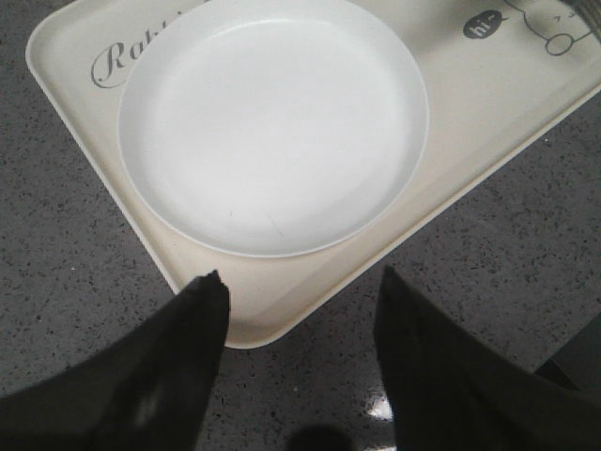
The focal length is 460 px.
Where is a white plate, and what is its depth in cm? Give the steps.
Position in the image: (274, 115)
Edges: (118, 128), (426, 128)
Span in pixels = 426 - 118 = 308 px
Real span ≈ 18.3 cm
Depth = focal length × real span / span in pixels = 460 × 18.3 / 308 = 27.3 cm
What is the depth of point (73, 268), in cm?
26.6
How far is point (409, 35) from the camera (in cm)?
31.4
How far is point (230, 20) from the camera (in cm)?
31.7
